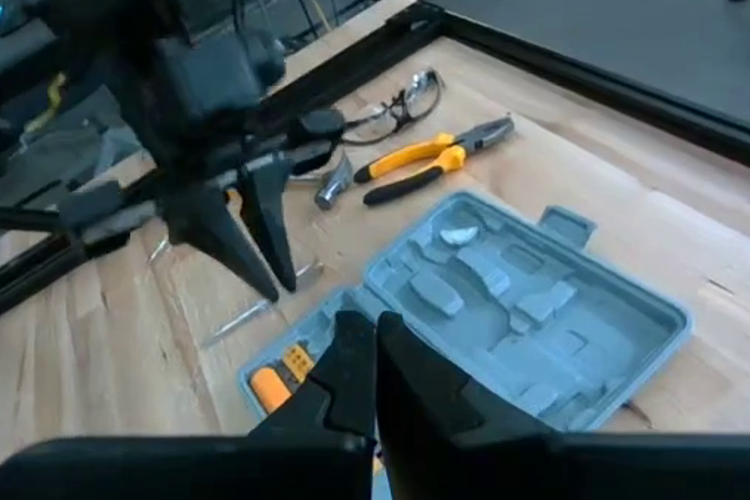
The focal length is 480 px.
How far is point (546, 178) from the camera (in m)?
0.42
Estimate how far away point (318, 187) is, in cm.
53.5
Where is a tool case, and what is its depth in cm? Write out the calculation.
Location: (556, 330)
Edge pixels: (322, 302), (689, 319)
Apparent span = sqrt((689 - 322)^2 + (319 - 302)^2) = 367 px
Real span: about 24.8 cm
Depth = focal length * real span / apparent span = 480 * 24.8 / 367 = 32.4 cm
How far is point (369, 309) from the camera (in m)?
0.37
